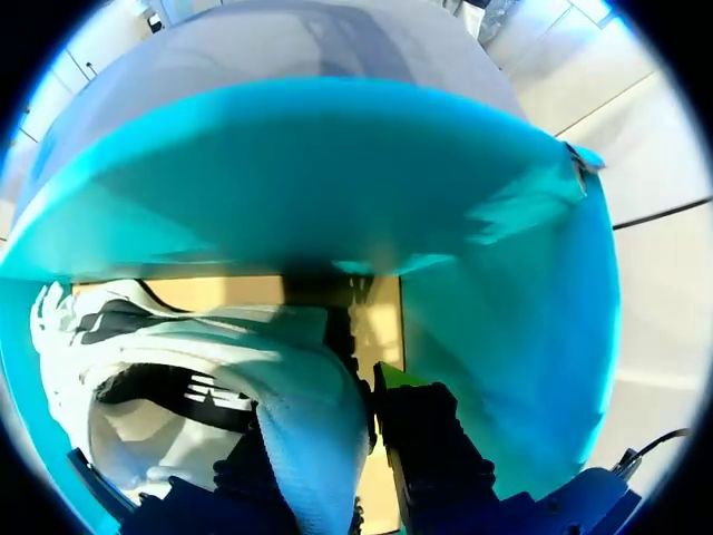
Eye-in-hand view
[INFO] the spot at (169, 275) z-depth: 12.6cm
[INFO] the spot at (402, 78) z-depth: 19.0cm
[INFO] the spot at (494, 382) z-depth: 6.3cm
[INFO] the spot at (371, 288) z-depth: 15.6cm
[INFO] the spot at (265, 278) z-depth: 14.8cm
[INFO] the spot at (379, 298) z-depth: 15.6cm
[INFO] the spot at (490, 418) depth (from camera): 6.1cm
